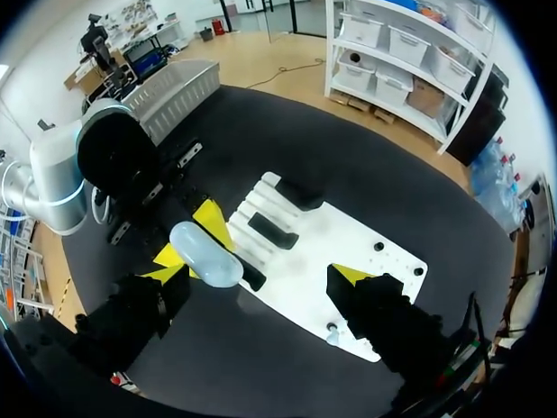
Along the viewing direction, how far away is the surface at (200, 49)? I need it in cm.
~227.2 centimeters.
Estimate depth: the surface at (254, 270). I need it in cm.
~22.1 centimeters.
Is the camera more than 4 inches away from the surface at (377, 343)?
No.
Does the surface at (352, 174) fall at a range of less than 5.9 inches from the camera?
No.
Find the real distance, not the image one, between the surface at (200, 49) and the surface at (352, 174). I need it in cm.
~369.4 centimeters.
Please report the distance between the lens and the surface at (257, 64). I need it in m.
~1.772 meters.
